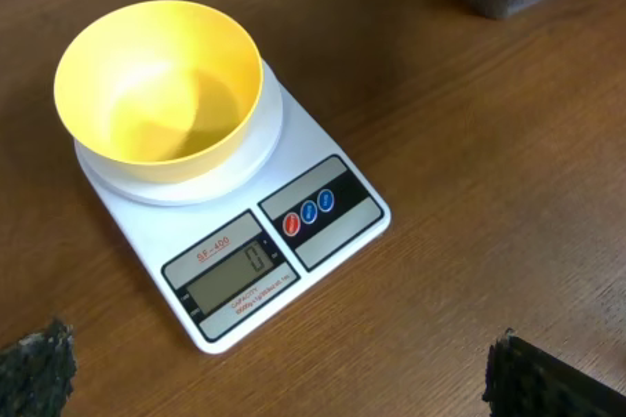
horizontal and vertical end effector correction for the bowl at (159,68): 89 millimetres left, 17 millimetres up
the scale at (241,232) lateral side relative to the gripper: Left
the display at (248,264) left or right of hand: Left
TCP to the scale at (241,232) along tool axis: 178 millimetres
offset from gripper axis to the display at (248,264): 24 millimetres left, 90 millimetres down
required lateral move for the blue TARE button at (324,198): Right
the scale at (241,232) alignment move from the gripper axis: 29 millimetres left, 74 millimetres down
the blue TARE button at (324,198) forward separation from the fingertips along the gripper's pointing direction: 201 millimetres
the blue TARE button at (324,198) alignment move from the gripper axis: 26 millimetres right, 61 millimetres down
